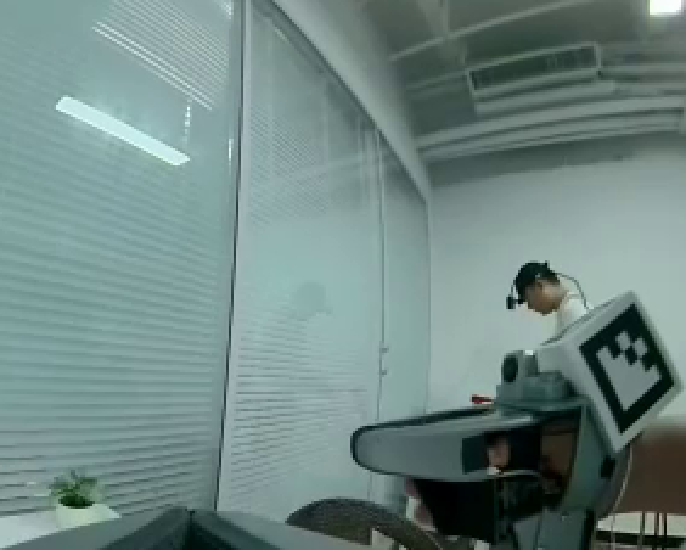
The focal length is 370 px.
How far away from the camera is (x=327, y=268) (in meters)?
1.29

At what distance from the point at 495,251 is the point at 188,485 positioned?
268.9 cm

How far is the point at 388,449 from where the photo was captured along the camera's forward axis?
0.667ft

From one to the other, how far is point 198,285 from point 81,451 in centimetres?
41.0

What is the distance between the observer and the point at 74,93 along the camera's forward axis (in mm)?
512

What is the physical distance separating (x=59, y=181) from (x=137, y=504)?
60.7 centimetres

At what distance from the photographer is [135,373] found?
554 millimetres

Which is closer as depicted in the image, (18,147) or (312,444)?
(18,147)

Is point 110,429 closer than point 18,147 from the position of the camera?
No

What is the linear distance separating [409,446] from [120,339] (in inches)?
20.83

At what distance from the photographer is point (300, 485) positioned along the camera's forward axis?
1.03 meters

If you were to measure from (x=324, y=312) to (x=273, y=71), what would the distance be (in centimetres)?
81.1

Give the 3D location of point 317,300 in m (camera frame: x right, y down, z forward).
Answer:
(-0.078, 0.080, 1.201)

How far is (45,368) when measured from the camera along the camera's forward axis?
402mm

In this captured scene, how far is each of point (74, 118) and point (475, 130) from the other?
287.8 cm

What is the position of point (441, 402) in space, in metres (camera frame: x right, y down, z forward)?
(0.708, 0.839, 2.585)

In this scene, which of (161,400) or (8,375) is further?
(161,400)

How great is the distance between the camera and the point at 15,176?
1.311 ft

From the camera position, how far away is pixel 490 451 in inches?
7.67

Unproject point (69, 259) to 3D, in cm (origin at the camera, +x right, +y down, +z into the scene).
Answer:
(-41.7, -4.0, 46.8)

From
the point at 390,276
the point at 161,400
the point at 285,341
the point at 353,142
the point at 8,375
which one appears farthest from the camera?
the point at 390,276

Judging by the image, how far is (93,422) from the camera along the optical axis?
0.46 meters

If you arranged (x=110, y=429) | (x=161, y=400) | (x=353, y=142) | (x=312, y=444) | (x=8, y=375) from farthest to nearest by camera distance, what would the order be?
(x=353, y=142), (x=312, y=444), (x=161, y=400), (x=110, y=429), (x=8, y=375)
